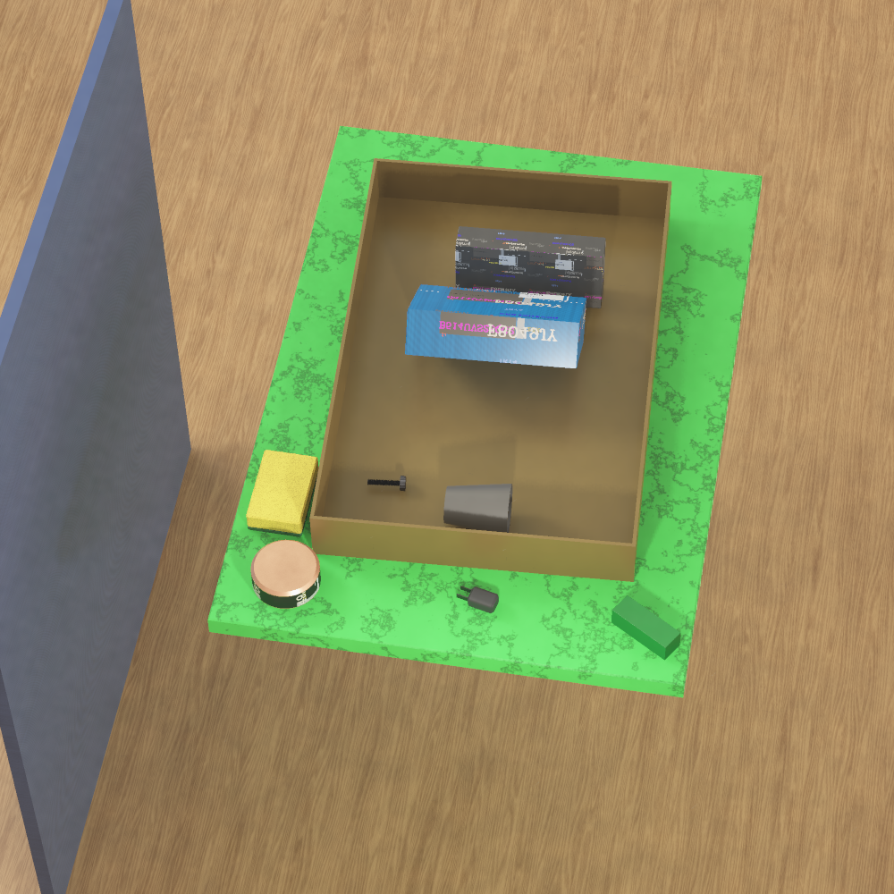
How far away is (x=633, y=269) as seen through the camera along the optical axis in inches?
161.91

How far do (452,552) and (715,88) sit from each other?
1.86m

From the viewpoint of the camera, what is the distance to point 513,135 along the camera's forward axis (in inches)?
211.72

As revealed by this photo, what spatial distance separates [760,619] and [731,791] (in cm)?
31.3

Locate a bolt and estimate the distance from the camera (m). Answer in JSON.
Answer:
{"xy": [390, 483], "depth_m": 3.890}

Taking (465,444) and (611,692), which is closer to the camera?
(465,444)

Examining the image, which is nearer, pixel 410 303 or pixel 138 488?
pixel 410 303

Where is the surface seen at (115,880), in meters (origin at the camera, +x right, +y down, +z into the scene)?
(-0.482, 0.631, 4.497)

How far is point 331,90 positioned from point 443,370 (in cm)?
154.4

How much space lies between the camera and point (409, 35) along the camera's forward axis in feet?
18.14

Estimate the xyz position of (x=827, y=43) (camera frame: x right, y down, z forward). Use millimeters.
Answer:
(677, -719, 5501)

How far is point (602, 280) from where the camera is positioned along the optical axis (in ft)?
13.22

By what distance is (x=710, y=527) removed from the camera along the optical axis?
486.3 centimetres

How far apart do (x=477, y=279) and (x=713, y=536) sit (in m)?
0.95

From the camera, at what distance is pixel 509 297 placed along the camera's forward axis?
13.119 ft

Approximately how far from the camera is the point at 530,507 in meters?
3.88

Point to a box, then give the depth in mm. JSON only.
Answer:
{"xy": [531, 263], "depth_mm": 4023}

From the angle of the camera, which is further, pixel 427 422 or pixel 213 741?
pixel 213 741

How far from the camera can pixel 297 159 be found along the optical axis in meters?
5.35
